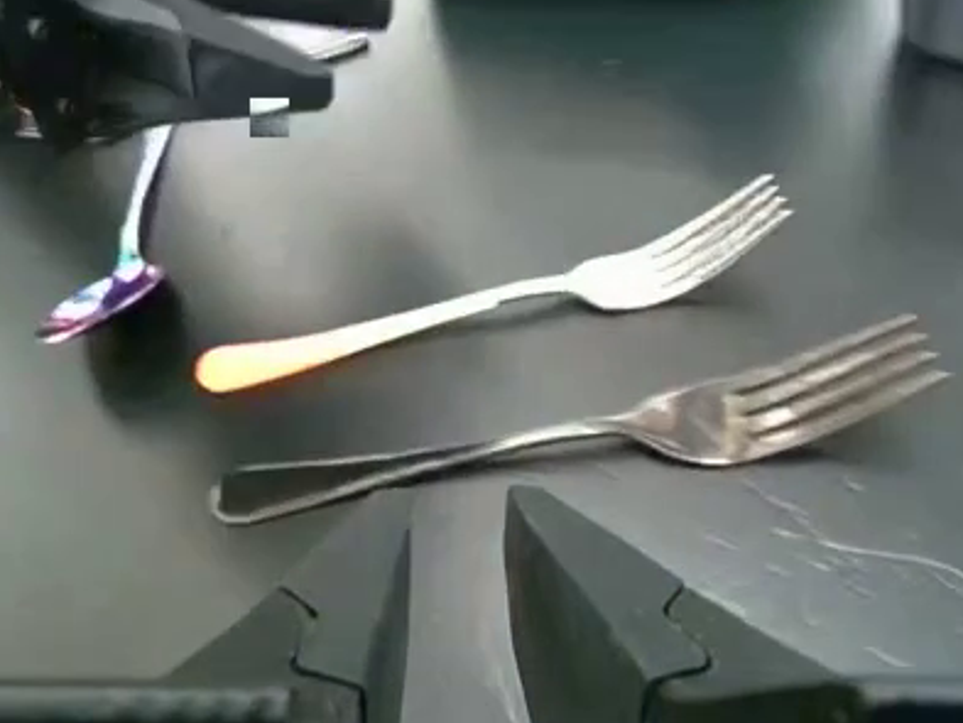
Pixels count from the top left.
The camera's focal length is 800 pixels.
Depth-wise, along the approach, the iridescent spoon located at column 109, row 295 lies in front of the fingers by 16.7 cm.
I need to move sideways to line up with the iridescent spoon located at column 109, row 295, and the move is 10.3 cm to the left.
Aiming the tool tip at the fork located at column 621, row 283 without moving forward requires 5.8 cm to the right and 0.4 cm up.
